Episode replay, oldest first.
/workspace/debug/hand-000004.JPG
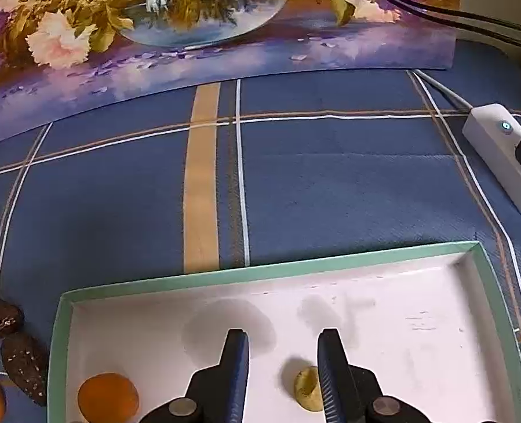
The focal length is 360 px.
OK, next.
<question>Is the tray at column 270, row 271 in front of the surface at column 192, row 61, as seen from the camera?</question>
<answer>yes</answer>
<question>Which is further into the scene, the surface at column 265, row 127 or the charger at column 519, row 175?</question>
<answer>the surface at column 265, row 127</answer>
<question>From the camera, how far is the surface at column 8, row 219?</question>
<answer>approximately 0.29 metres</answer>
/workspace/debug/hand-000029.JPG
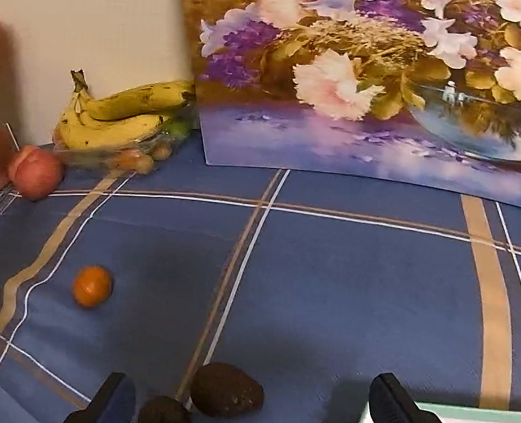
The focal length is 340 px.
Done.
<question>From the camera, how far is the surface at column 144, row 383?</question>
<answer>approximately 0.20 metres</answer>
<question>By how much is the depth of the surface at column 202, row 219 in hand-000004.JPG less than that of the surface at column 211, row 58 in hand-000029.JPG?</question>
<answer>0.07 metres</answer>
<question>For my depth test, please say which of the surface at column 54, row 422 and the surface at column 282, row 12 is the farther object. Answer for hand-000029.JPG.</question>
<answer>the surface at column 282, row 12</answer>
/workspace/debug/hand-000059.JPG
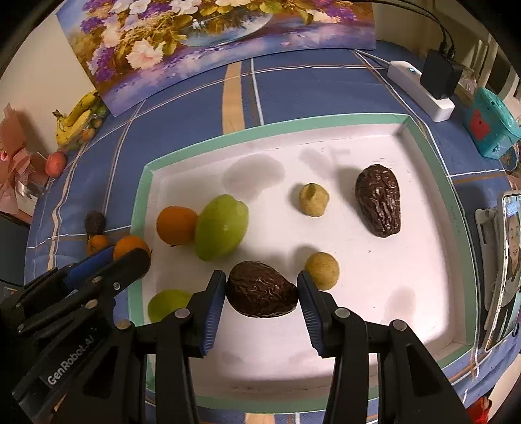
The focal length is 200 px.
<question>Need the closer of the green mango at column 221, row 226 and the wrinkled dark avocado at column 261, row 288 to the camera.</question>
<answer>the wrinkled dark avocado</answer>
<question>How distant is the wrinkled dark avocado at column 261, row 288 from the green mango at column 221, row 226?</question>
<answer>approximately 0.05 metres</answer>
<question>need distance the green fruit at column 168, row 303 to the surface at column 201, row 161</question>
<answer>approximately 0.14 metres</answer>
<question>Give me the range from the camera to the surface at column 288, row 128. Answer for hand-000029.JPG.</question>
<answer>approximately 0.35 metres</answer>
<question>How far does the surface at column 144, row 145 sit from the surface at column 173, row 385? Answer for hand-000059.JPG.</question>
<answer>approximately 0.29 metres</answer>
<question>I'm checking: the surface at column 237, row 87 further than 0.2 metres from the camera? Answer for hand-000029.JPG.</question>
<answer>yes</answer>
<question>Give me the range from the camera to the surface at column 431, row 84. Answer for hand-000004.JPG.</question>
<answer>approximately 0.34 metres</answer>
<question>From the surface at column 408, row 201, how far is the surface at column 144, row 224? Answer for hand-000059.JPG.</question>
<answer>approximately 0.25 metres</answer>
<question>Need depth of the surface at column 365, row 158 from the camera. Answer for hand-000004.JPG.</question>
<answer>approximately 0.28 metres</answer>
